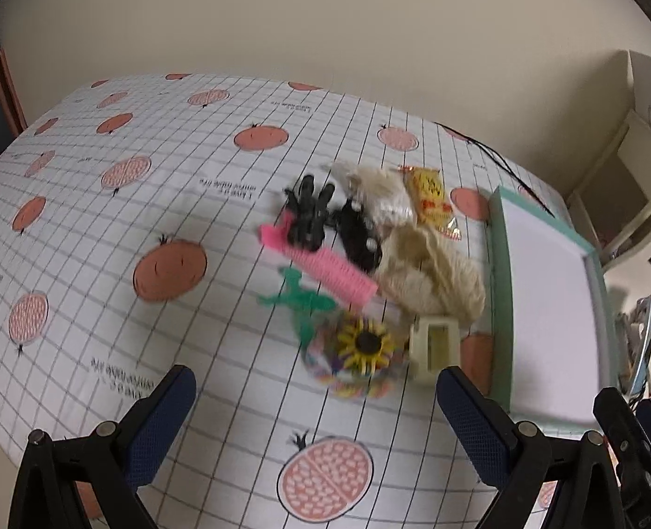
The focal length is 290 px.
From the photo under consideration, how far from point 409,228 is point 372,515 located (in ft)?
0.783

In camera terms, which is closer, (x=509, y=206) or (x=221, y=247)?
(x=221, y=247)

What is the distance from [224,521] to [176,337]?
14.7 centimetres

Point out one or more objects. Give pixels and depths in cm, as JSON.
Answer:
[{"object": "desk", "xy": [83, 264], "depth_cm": 21.3}, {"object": "clutter", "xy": [363, 264], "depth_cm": 24.0}]

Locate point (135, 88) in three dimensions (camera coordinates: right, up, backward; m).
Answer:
(-0.404, 0.397, -0.435)

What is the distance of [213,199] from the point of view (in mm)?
277

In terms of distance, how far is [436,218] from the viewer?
0.931 feet

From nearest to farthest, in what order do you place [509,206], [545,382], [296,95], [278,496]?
[278,496]
[545,382]
[509,206]
[296,95]

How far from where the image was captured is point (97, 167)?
28.9 cm

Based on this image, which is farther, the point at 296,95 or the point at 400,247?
the point at 296,95

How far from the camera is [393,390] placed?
201mm

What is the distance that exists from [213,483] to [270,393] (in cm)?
8.2

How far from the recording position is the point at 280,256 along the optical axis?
251 millimetres

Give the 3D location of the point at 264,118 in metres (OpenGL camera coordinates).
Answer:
(-0.087, 0.217, -0.378)

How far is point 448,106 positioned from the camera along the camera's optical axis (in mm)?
476

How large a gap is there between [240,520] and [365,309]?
0.195 m

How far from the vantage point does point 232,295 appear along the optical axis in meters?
0.224

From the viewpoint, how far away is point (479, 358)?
22.5 cm
